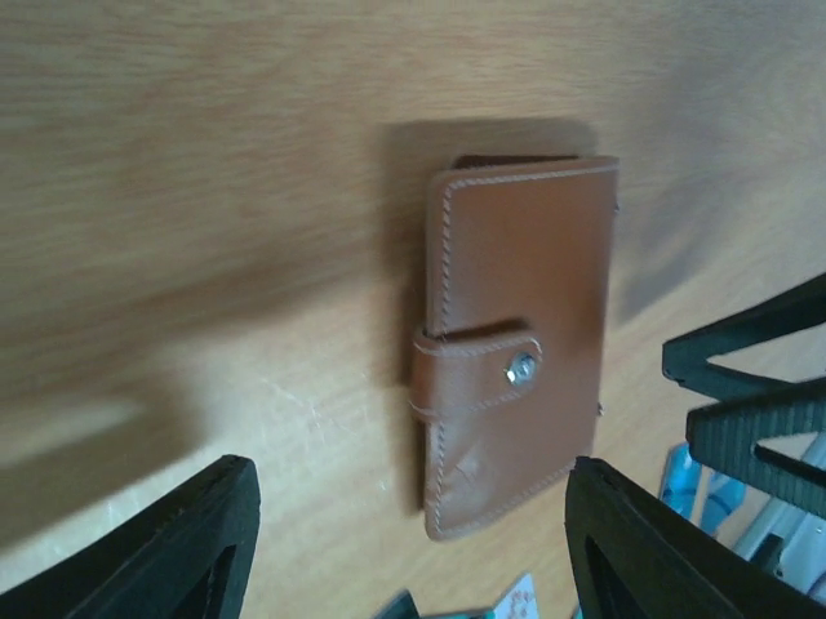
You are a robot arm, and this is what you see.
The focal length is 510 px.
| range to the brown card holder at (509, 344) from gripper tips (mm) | 49 |
